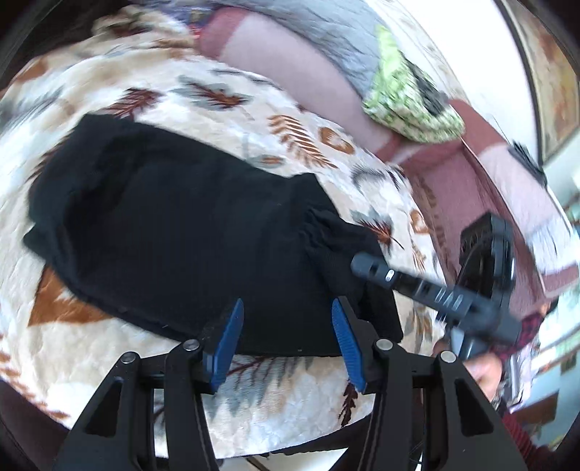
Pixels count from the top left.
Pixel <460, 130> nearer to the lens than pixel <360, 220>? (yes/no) no
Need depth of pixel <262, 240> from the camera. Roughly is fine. I'd estimate 0.20 metres.
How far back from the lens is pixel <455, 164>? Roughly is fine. Maybe 0.69 metres.
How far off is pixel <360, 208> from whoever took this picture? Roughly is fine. Looks like 0.40 metres.
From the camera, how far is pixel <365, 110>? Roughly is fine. It's roughly 0.55 metres from the lens.
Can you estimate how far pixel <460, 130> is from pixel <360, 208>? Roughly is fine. It comes to 0.67 metres.
